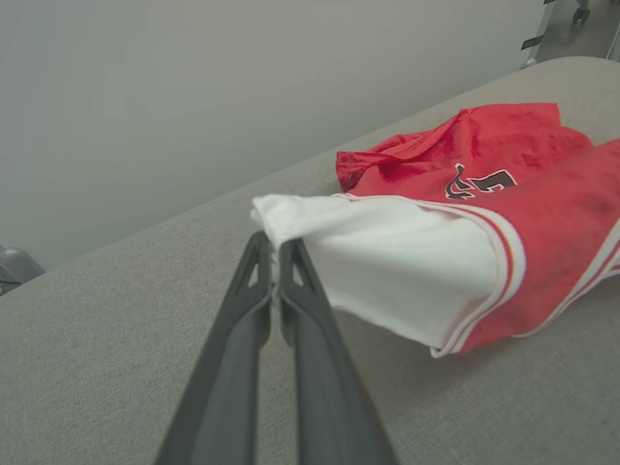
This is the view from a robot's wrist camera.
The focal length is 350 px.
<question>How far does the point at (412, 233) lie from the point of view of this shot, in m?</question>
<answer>Around 0.135 m.</answer>
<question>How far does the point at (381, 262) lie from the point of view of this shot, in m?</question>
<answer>Around 0.126 m.</answer>
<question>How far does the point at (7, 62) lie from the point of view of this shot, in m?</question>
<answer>Around 0.377 m.</answer>
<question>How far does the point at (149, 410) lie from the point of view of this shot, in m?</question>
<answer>Around 0.261 m.</answer>
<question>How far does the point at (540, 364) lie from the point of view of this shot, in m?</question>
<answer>Around 0.280 m.</answer>
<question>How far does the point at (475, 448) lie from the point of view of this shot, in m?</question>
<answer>Around 0.247 m.</answer>
